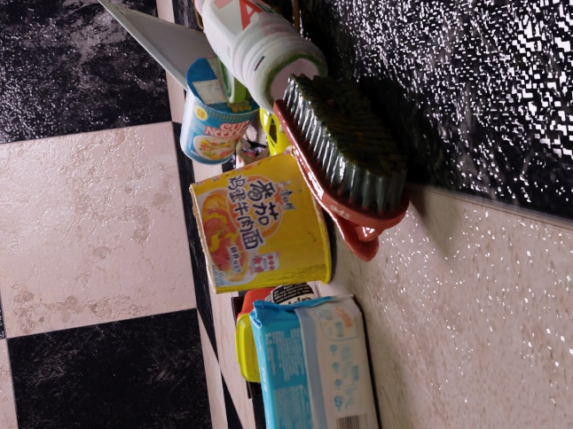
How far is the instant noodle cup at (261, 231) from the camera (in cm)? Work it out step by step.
Edge pixels: (260, 160), (288, 284)
Actual size across the line of sight ≈ 12.3 cm
Apparent size = √((288 − 260)² + (284 − 160)²) = 127 px
Focal length ≈ 810 px
Depth = focal length × actual size ÷ apparent size = 810 × 12.3 ÷ 127 = 78.4 cm
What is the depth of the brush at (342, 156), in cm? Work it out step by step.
Edge pixels: (292, 76), (393, 226)
Actual size across the line of sight ≈ 12.2 cm
Apparent size = √((393 − 292)² + (226 − 76)²) = 181 px
Depth = focal length × actual size ÷ apparent size = 810 × 12.2 ÷ 181 = 54.6 cm
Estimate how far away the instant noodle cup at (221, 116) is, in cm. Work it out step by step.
Edge pixels: (215, 57), (215, 164)
Actual size across the line of sight ≈ 12.9 cm
Apparent size = 164 − 57 = 107 px
Depth = focal length × actual size ÷ apparent size = 810 × 12.9 ÷ 107 = 97.7 cm
